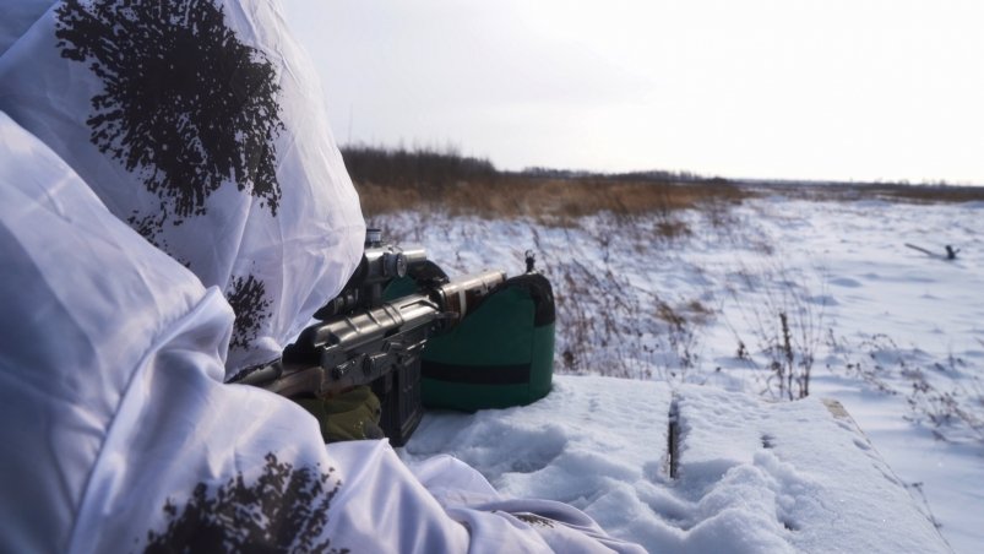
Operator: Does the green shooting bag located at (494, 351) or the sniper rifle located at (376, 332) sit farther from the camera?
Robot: It's the green shooting bag.
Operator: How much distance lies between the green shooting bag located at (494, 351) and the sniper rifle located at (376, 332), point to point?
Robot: Roughly 31.7 centimetres in a straight line.
